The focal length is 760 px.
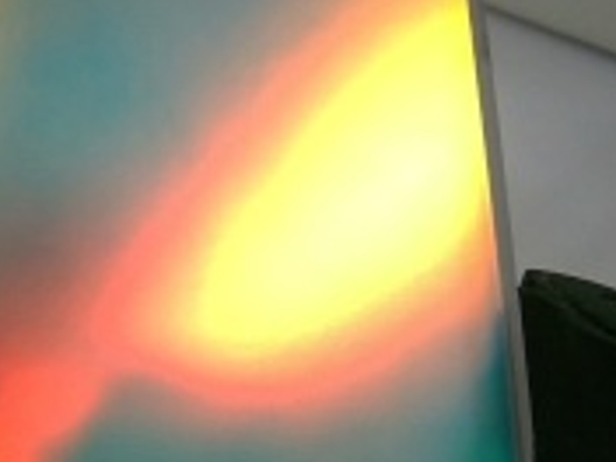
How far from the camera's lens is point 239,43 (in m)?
0.093

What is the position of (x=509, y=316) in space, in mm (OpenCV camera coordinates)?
(21, 10, 89)

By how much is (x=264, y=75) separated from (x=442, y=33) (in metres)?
0.022

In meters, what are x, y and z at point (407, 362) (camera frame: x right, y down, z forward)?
(0.010, 0.014, 0.085)

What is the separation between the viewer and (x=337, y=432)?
8.2 centimetres

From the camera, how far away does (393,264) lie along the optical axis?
0.289 ft

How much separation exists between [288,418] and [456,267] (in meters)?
0.025

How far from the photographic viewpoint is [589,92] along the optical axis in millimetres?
325

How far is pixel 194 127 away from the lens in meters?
0.088

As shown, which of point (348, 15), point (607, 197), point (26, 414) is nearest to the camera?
point (26, 414)

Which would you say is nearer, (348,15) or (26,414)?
(26,414)

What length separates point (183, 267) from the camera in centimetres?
8.3

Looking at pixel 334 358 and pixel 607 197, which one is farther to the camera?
pixel 607 197

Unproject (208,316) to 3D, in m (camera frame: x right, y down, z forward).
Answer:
(-0.011, 0.009, 0.082)

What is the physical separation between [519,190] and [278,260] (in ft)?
0.724

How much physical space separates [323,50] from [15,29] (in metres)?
0.037

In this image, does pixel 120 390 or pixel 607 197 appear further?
pixel 607 197

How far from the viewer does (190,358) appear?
81 mm

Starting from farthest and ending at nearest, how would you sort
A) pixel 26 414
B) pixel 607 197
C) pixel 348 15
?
1. pixel 607 197
2. pixel 348 15
3. pixel 26 414

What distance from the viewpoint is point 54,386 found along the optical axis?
77 mm

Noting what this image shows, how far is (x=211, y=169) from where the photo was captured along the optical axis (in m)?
0.087
